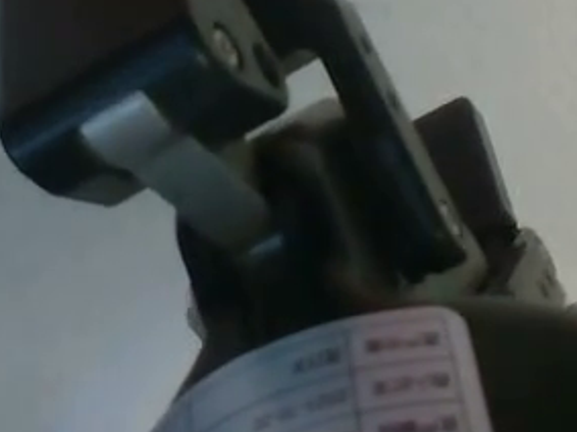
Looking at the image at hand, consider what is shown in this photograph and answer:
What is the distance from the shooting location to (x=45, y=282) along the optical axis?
1.981 feet

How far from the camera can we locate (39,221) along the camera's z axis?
0.574 metres

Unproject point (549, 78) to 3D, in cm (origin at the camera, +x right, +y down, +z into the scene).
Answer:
(11.0, -5.9, 53.7)

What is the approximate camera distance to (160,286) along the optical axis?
0.611 m

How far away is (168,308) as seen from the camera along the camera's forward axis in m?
0.621

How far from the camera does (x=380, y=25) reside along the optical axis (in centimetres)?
51.0

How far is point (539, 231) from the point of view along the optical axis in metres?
0.603

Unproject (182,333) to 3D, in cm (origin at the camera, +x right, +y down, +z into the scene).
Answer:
(-5.4, 5.9, 62.8)

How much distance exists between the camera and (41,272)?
0.599 m

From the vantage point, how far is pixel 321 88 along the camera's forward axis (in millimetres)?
529

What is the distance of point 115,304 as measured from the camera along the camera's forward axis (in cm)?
61.9
